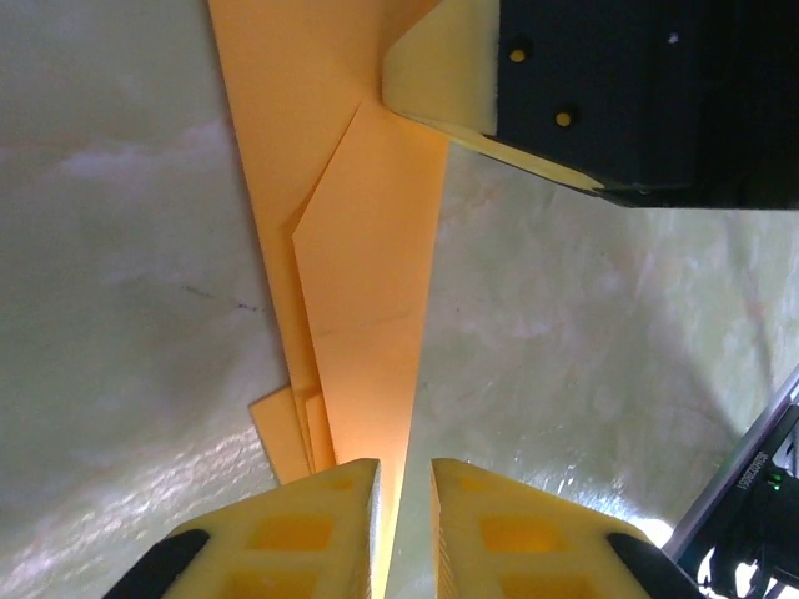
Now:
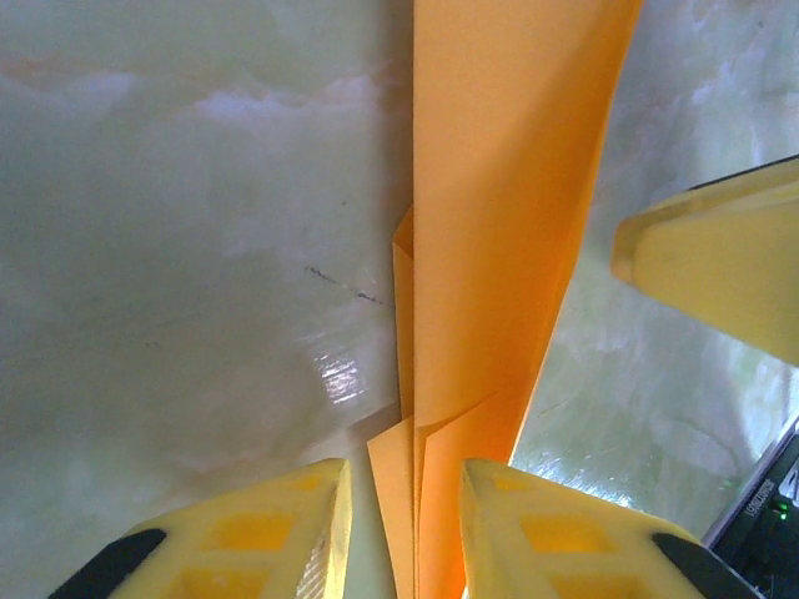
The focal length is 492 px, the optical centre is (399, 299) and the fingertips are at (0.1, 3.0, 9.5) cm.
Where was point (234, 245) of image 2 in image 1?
[110, 274]
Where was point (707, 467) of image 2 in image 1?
[678, 442]
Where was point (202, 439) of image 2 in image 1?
[101, 438]
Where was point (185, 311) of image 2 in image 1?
[70, 331]
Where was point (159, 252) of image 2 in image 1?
[40, 285]
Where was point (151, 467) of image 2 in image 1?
[56, 465]
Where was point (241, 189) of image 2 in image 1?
[111, 228]
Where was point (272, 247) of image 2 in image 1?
[147, 273]
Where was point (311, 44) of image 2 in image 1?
[159, 103]
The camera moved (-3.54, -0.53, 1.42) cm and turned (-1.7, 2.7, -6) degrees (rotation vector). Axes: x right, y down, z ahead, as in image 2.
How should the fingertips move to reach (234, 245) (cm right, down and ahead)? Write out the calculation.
Same point in image 1: (110, 274)
Lens distortion: small
Without the rotation = (110, 274) rotated by (1.7, -2.7, 6) degrees = (82, 226)
Disparity in x = 82 - 234 = -152 px
Pixels from centre = 82 - 399 = -317 px
Depth = (focal length * move right - pixels from centre * move ahead) / disparity = (492 * (-3.54) - (-317) * 1.42) / (-152) = (-1741.68 - (-450.14)) / (-152) = -1291.54 / (-152) = 8.5 cm
Right of the camera = (x - centre x) * depth / focal length = (234 - 399) * 8.5 / 492 = -2.9 cm
Down from the camera = (y - centre y) * depth / focal length = (245 - 299) * 8.5 / 492 = -0.9 cm
From the fingertips = (right, down, depth) - fingertips = (-2.9, -0.9, 8.5) - (0.1, 3.0, 9.5) = (-3.0, -3.9, -1.0) cm
Between the fingers? no
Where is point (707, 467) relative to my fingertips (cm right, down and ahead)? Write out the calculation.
Same point in image 1: (678, 442)
Lens distortion: small
Without the rotation = (678, 442) rotated by (1.7, -2.7, 6) degrees = (631, 449)
Disparity in x = 631 - 707 = -76 px
Pixels from centre = 631 - 399 = 232 px
Depth = (focal length * move right - pixels from centre * move ahead) / disparity = (492 * (-3.54) - 232 * 1.42) / (-76) = (-1741.68 - 329.44) / (-76) = -2071.12 / (-76) = 27.3 cm
Right of the camera ~ 17.3 cm
Down from the camera ~ 9.4 cm
From the fingertips = (right, down, depth) - fingertips = (17.3, 9.4, 27.3) - (0.1, 3.0, 9.5) = (17.2, 6.4, 17.8) cm
Between the fingers? no
